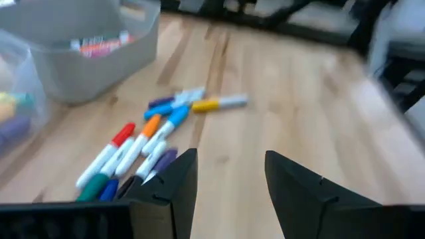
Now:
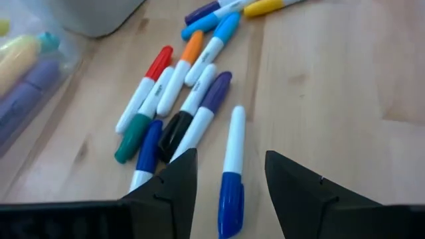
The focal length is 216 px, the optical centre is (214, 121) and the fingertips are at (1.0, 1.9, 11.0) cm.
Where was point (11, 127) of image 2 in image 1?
out of view
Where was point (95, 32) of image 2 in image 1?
[71, 100]
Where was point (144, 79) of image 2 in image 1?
[109, 145]
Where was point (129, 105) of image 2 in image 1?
[92, 164]
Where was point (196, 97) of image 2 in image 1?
[149, 165]
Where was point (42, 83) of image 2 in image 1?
[11, 134]
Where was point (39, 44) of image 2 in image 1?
[17, 103]
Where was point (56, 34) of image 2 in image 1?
[34, 96]
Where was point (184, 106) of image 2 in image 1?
[138, 171]
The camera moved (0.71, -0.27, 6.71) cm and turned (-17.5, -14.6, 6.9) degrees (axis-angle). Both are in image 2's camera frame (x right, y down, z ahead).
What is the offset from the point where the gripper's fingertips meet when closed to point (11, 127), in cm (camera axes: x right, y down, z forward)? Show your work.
Same point in image 1: out of view, so can't triangulate
Estimated depth ≈ 17.7 cm
Right of the camera ≈ -16.9 cm
Down from the camera ≈ 0.5 cm
From the fingertips = (right, down, depth) − fingertips = (-16.9, 0.5, 17.7) − (1.0, 1.9, 11.0) = (-17.9, -1.4, 6.7) cm
Between the fingers? no
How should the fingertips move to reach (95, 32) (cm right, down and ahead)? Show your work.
Same point in image 1: (71, 100)
Lens distortion: small
With the camera's turn undone = (71, 100) rotated by (17.5, 14.6, -6.9) degrees = (129, 50)
Parallax in x = 129 − 95 = 34 px
Pixels from centre = 129 − 214 = -85 px
Depth = (focal length × move right − pixels from centre × move ahead) / parallax = (216 × 0.71 − (-85) × 6.71) / 34 = (153.36 − (-570.35)) / 34 = 723.71 / 34 = 21.3 cm
Right of the camera = (x − centre x) × depth / focal length = (95 − 214) × 21.3 / 216 = -11.7 cm
Down from the camera = (y − centre y) × depth / focal length = (32 − 121) × 21.3 / 216 = -8.8 cm
From the fingertips = (right, down, depth) − fingertips = (-11.7, -8.8, 21.3) − (1.0, 1.9, 11.0) = (-12.7, -10.7, 10.3) cm
Between the fingers? no
